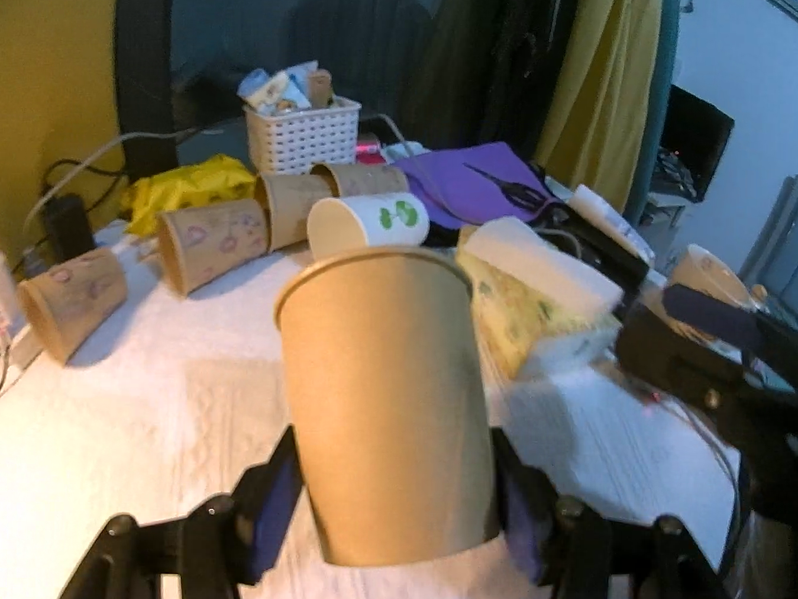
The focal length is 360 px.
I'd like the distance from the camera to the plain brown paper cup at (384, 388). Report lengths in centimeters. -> 8.8 centimeters.
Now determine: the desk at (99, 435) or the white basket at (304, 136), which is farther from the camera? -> My answer is the white basket.
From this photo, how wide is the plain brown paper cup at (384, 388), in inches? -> Roughly 2.2 inches.
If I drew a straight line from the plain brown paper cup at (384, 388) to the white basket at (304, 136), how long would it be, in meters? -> About 0.301 meters apart.
